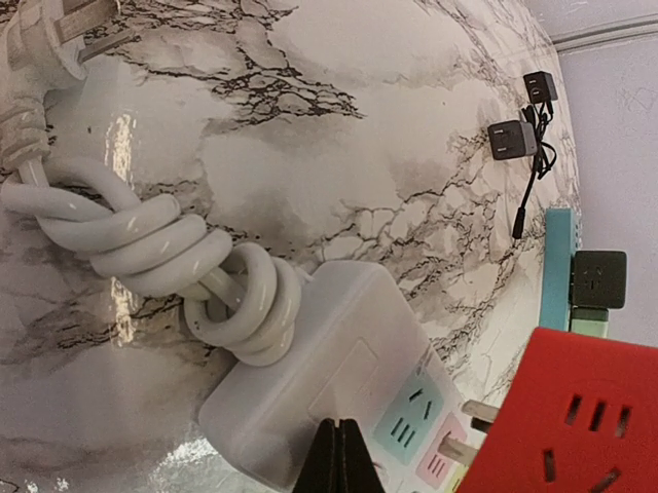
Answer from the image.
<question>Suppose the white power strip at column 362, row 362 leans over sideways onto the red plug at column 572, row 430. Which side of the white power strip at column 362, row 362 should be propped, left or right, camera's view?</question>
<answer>Right.</answer>
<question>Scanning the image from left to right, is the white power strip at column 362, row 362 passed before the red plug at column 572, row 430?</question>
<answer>Yes.</answer>
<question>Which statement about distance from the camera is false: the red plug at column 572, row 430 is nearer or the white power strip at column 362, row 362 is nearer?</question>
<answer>The white power strip is nearer.</answer>
